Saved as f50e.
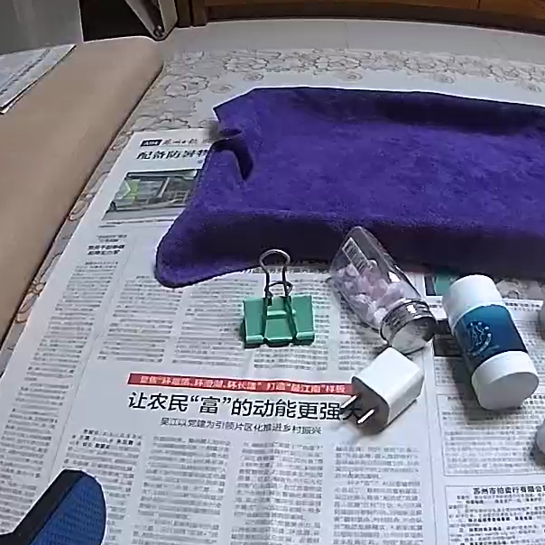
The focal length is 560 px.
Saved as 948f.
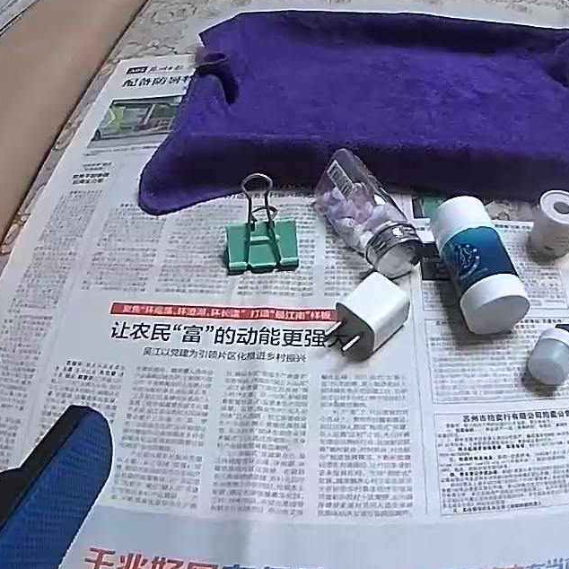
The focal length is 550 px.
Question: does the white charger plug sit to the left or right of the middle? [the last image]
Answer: right

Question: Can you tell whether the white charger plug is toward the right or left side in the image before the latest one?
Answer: right

